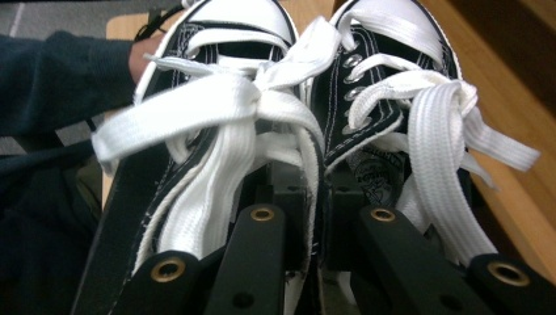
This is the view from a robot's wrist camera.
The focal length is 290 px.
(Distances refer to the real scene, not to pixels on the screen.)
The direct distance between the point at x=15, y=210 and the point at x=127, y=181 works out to 0.347 meters.
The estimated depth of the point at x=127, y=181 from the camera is 0.105 meters.
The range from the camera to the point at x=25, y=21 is 1.268 meters.
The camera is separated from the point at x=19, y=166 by 0.361 meters.
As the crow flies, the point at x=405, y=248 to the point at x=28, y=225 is 0.423 meters.
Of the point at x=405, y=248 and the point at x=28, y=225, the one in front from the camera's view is the point at x=405, y=248.
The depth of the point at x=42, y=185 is 0.366 meters.
